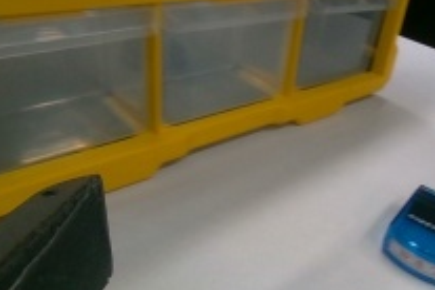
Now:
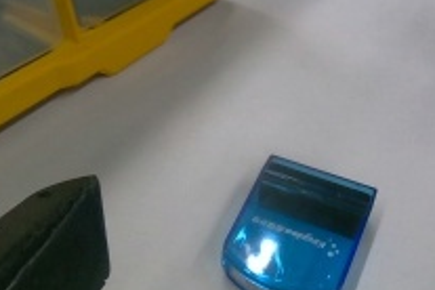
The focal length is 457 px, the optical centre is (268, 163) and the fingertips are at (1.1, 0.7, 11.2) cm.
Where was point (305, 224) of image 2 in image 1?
out of view
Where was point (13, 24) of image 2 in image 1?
[246, 79]
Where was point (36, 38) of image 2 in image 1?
[261, 90]
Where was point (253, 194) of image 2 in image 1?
[407, 206]
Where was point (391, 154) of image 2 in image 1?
out of view
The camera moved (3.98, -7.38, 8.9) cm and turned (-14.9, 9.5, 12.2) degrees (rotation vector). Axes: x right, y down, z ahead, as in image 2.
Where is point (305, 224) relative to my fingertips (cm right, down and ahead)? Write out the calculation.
Match in image 1: out of view, so can't triangulate
Estimated depth ~ 17.9 cm
Right of the camera = (x - centre x) * depth / focal length = (305 - 268) * 17.9 / 457 = 1.4 cm
Down from the camera = (y - centre y) * depth / focal length = (224 - 163) * 17.9 / 457 = 2.4 cm
From the fingertips = (right, down, depth) - fingertips = (1.4, 2.4, 17.9) - (1.1, 0.7, 11.2) = (0.3, 1.7, 6.7) cm
Between the fingers? no
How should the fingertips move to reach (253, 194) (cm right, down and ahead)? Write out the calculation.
Match in image 1: (407, 206)
Lens distortion: small
Corrected for the turn = (407, 206) rotated by (14.9, -9.5, -12.2) degrees = (322, 66)
Parallax in y = 66 - 194 = -128 px
Pixels from centre = 66 - 163 = -97 px
Depth = (focal length * move down - pixels from centre * move ahead) / parallax = (457 * (-7.38) - (-97) * 8.9) / (-128) = (-3372.66 - (-863.3)) / (-128) = -2509.36 / (-128) = 19.6 cm
Right of the camera = (x - centre x) * depth / focal length = (253 - 268) * 19.6 / 457 = -0.6 cm
Down from the camera = (y - centre y) * depth / focal length = (194 - 163) * 19.6 / 457 = 1.3 cm
From the fingertips = (right, down, depth) - fingertips = (-0.6, 1.3, 19.6) - (1.1, 0.7, 11.2) = (-1.7, 0.6, 8.4) cm
Between the fingers? no
